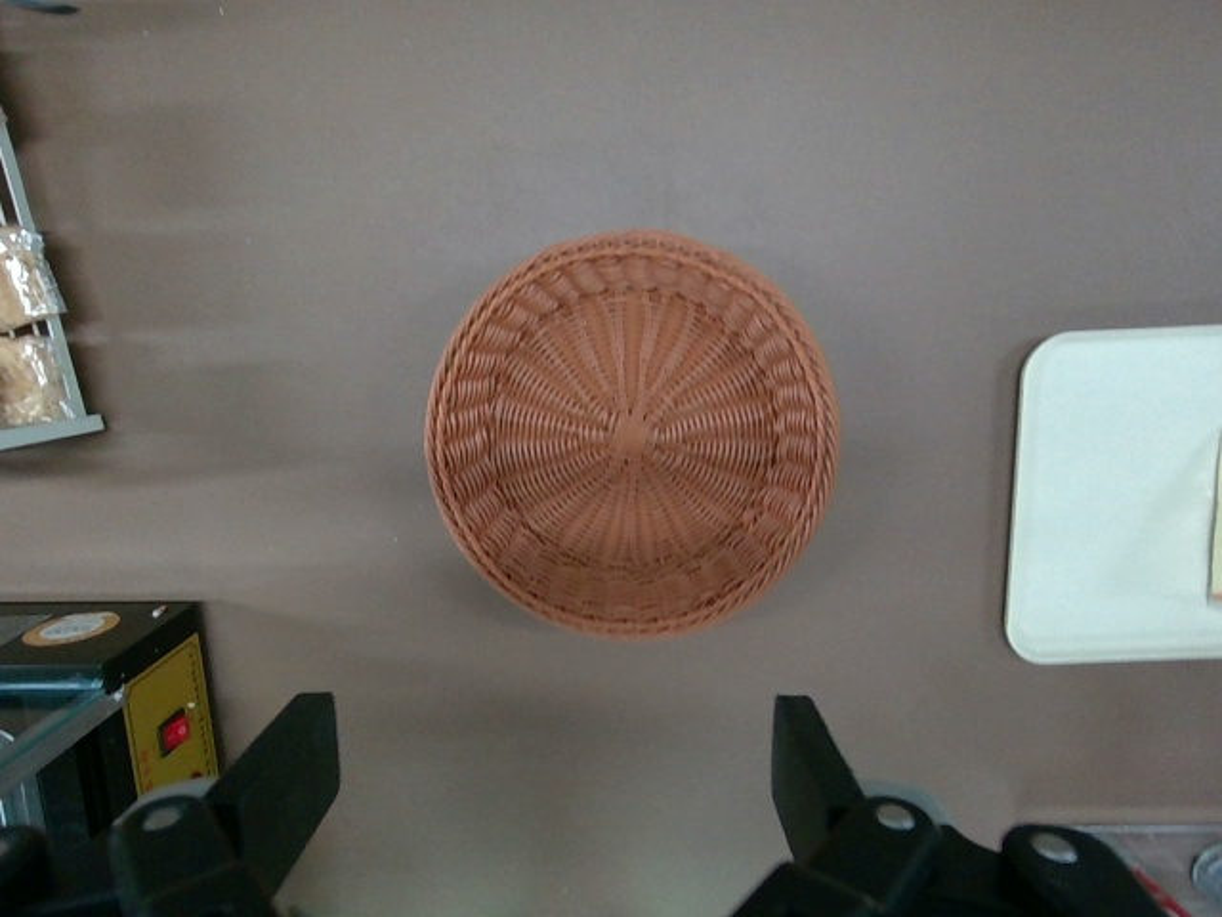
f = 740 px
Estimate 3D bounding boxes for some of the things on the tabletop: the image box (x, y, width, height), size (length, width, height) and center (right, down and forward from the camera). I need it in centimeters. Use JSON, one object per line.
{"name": "round wicker basket", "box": [426, 231, 412, 407], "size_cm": [28.3, 28.1, 5.9], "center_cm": [1.5, -1.4, 55.1]}

